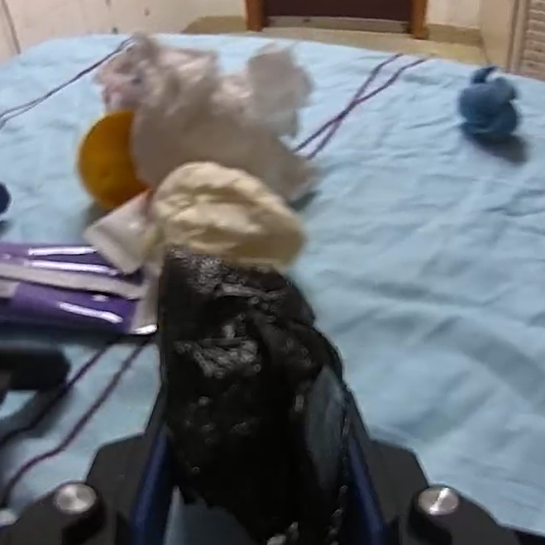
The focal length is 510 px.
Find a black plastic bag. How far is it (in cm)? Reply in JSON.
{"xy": [252, 381], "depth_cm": 9.2}
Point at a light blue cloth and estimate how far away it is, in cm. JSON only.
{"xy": [477, 284], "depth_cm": 17.0}
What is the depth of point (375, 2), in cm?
218.3
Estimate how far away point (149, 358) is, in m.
0.161
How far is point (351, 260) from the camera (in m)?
0.183
